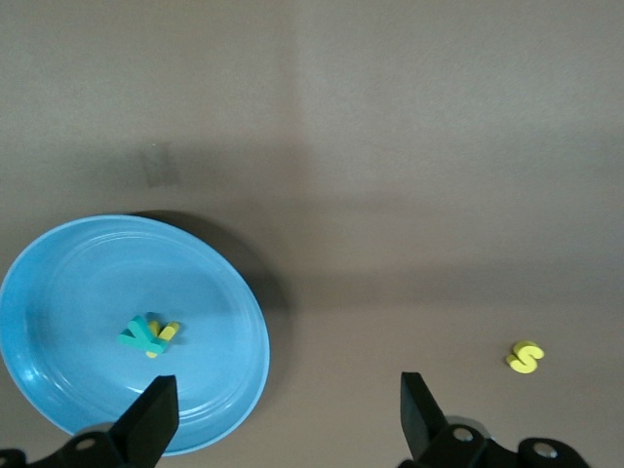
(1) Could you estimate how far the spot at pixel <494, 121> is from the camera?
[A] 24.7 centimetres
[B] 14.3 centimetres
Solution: [A]
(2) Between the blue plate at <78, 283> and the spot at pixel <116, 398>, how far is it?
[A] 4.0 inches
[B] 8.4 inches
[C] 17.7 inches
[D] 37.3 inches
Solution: [A]
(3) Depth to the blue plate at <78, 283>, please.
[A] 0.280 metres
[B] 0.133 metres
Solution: [A]
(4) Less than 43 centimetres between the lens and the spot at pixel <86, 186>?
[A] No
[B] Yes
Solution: [B]
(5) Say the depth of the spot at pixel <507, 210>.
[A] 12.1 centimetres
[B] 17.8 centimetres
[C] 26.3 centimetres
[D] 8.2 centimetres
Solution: [C]
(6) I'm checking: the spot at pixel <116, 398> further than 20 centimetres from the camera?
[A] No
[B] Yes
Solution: [B]
